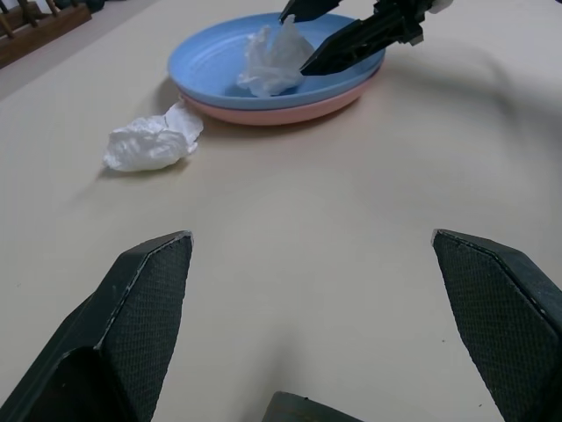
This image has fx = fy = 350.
**Could you estimate how far the pink plate @ (x=282, y=111) is from the camera? Tell me briefly.**
Depth: 253 millimetres.

**What is the depth value of point (x=513, y=90)? Tell me briefly.**
Roughly 279 millimetres from the viewpoint.

**How far does point (x=179, y=51) lie from the point of view of this shot? Tell me briefly.**
About 327 millimetres.

**Let me know the depth of point (x=270, y=408). Tell me briefly.**
About 123 millimetres from the camera.

**At what distance from the camera does point (x=364, y=69) appear? Answer in a sentence.**
It's roughly 278 millimetres from the lens.

